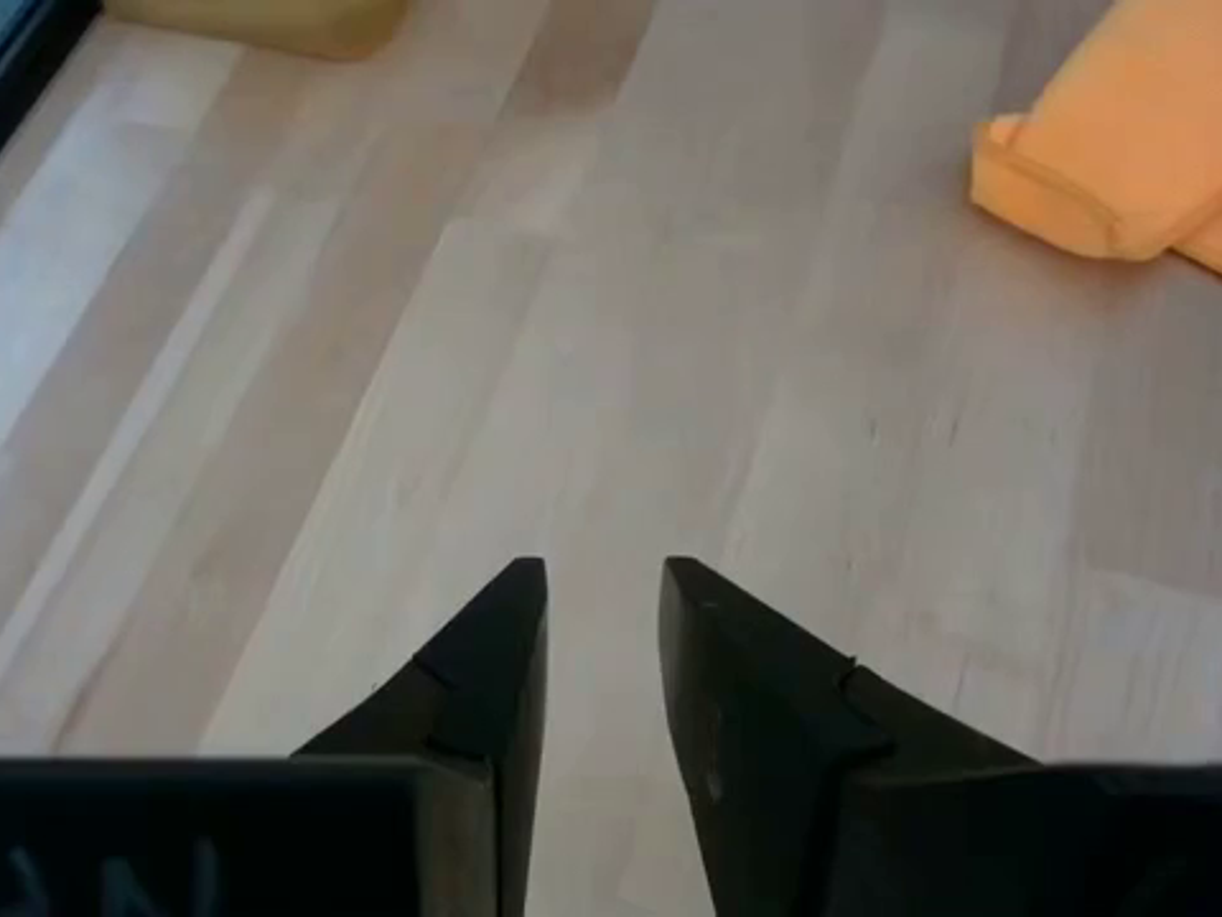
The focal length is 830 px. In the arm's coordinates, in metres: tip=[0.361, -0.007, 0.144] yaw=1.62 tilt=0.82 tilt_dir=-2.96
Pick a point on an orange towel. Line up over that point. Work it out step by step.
Orange towel: pixel (1162, 156)
Going straight down, the gripper lands at: (631, 754)
Gap right in the image ≈ 0.182 m
Gap up in the image ≈ 0.173 m
Image right, in the arm's axes = (cos(yaw), sin(yaw)) = (cos(1.62), sin(1.62)) = (-0.049, 0.999)
Image up, in the arm's axes = (-sin(yaw), cos(yaw)) = (-0.999, -0.049)
Move = gap right × image right + gap up × image up = 0.182 × (-0.049, 0.999) + 0.173 × (-0.999, -0.049) = (-0.182, 0.173) m
New position = tip + move = (0.361, -0.007) + (-0.182, 0.173) = (0.179, 0.166) m
Distance to move = √((-0.182)² + 0.173²) = 0.251 m
Lined up before moving (within 0.02 m)? 0.251 ≥ 0.02, so no
